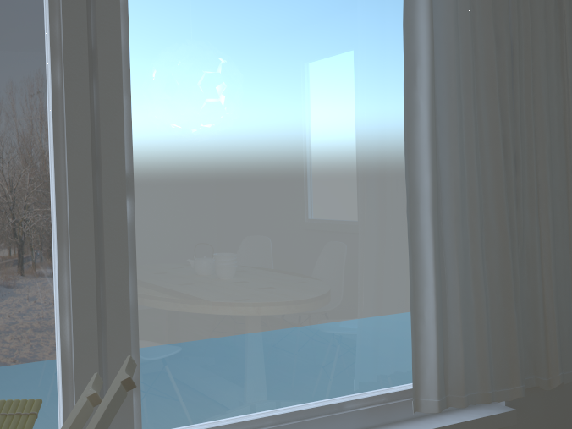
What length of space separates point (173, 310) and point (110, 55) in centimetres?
71

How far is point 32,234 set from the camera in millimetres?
1858

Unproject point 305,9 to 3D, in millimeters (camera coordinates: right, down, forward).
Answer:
(57, -617, 2252)

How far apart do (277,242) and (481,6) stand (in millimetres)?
989

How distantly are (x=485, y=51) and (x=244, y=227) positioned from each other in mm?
952

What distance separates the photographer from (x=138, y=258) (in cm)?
200

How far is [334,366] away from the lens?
7.66ft

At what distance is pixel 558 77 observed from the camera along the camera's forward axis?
102 inches

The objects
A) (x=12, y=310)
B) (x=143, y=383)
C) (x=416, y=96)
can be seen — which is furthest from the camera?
(x=416, y=96)

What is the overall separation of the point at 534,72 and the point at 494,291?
746 millimetres

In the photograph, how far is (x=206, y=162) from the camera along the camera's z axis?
2.10m

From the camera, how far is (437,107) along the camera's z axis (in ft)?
7.73

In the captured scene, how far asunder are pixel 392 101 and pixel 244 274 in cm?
76

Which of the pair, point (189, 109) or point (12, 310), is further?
point (189, 109)

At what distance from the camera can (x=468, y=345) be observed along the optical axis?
7.66ft

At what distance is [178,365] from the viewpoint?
2.07 metres

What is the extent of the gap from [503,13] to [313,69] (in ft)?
2.14

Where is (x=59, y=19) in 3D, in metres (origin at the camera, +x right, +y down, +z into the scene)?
(-0.57, -0.49, 1.86)

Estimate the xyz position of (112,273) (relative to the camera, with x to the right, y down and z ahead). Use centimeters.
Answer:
(-45, 15, 193)

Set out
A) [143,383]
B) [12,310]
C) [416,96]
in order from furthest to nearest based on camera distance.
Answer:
[416,96] → [143,383] → [12,310]

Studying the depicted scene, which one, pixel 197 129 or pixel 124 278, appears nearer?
pixel 124 278

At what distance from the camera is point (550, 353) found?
2.53 metres

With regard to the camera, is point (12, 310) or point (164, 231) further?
point (164, 231)
